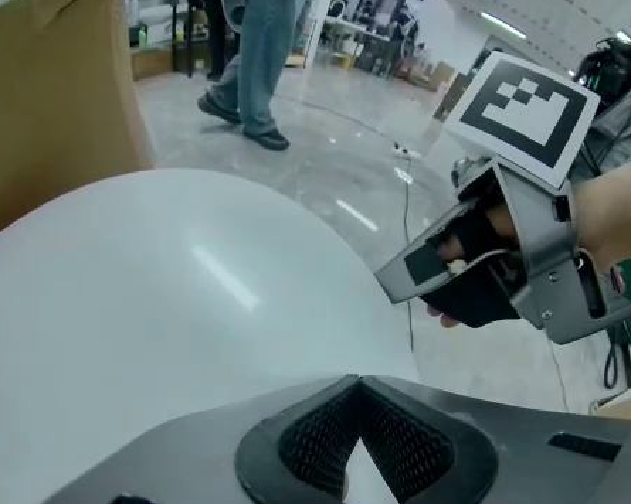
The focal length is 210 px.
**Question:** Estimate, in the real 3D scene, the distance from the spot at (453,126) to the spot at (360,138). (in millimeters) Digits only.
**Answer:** 1520

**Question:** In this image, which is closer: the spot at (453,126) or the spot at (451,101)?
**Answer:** spot at (453,126)

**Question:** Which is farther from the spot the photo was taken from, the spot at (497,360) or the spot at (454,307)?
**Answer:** spot at (497,360)

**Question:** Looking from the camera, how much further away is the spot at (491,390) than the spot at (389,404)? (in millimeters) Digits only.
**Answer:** 460

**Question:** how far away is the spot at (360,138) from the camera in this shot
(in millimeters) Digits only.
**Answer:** 1397

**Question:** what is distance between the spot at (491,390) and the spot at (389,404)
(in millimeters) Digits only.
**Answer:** 887

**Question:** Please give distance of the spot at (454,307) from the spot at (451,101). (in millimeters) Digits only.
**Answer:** 3448

